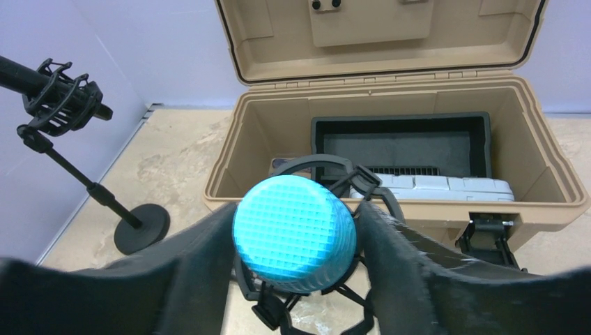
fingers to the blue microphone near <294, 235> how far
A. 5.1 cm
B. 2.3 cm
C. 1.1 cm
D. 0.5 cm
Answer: A
